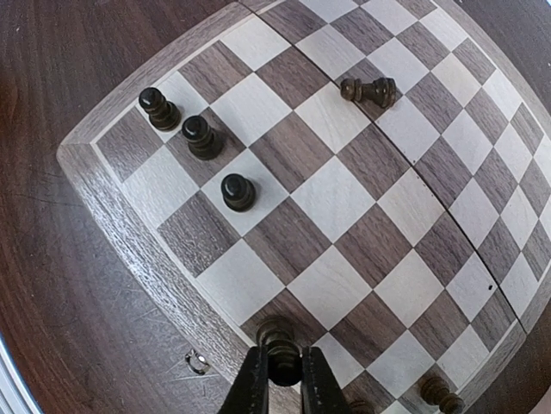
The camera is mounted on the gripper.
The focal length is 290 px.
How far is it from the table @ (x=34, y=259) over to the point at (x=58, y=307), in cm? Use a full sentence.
Between the table @ (x=34, y=259) and the point at (x=58, y=307), the distance is 3.8 cm.
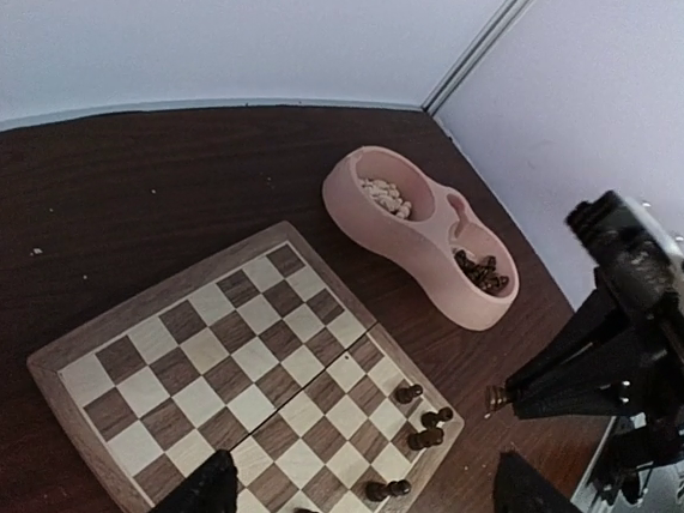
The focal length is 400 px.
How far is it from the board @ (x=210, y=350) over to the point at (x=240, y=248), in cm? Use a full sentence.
Between the board @ (x=210, y=350) and the point at (x=240, y=248), the distance is 10.8 cm.
